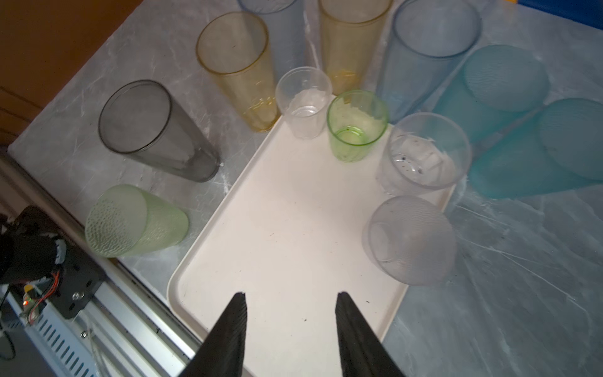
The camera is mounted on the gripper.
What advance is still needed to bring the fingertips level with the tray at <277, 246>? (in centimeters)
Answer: Estimated 17.2 cm.
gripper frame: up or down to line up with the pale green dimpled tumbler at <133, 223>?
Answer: In gripper coordinates, the vertical direction toward the pale green dimpled tumbler at <133, 223> is down.
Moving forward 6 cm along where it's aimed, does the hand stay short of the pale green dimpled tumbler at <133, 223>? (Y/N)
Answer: Y
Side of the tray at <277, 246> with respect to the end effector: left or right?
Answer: It's left for the tray at <277, 246>.
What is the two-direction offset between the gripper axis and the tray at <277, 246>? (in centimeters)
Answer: Aligning the claw with the tray at <277, 246> in the gripper's own frame takes 2.2 cm left and 12.7 cm down.
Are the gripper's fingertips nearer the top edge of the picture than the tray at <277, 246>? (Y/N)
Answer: N.
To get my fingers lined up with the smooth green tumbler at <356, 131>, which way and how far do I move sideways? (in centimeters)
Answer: Looks like 10.3 cm right.
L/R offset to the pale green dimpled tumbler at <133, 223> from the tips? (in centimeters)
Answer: Looks like 18.0 cm left.
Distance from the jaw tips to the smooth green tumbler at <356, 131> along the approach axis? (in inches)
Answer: The smooth green tumbler at <356, 131> is 10.6 in ahead.
